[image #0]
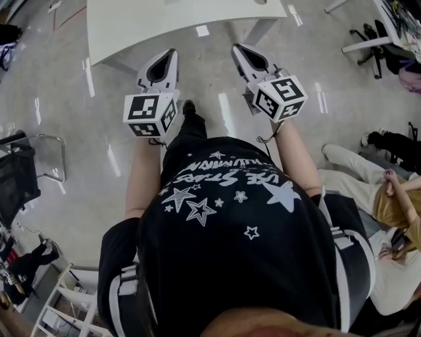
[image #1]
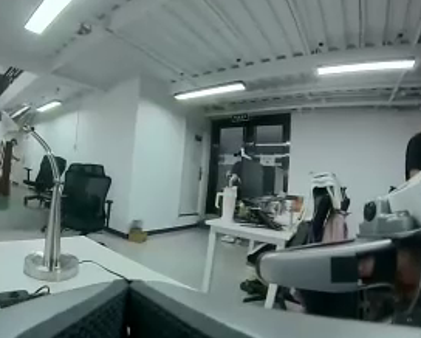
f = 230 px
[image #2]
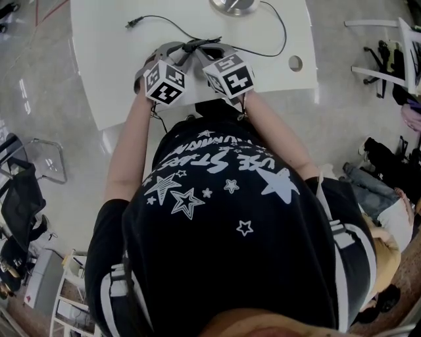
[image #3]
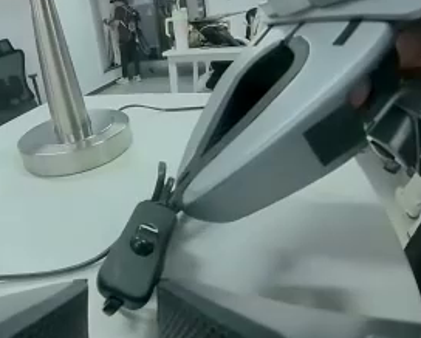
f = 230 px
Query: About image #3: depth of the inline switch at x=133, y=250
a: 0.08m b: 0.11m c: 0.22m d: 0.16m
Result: b
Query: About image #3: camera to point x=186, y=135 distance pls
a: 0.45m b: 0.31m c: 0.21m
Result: b
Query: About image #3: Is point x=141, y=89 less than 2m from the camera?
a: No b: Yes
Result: a
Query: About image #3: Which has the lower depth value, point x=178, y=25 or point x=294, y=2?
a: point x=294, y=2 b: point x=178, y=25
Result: a
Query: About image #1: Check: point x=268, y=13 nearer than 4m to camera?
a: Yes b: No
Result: a
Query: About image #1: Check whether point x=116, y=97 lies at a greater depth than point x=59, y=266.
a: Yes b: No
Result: a
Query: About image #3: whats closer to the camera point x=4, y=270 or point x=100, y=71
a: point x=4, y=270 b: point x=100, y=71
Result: a
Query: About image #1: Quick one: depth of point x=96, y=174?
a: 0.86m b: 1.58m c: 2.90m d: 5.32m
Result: c
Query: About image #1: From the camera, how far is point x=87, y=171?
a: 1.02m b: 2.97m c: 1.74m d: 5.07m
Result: b
